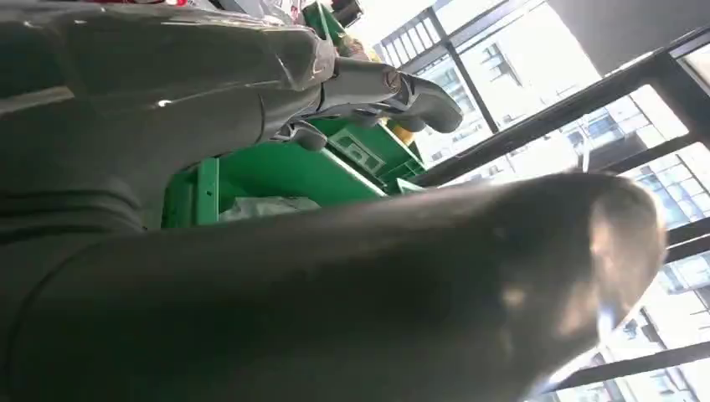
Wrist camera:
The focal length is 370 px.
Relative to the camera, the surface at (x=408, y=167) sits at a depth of 883 mm.
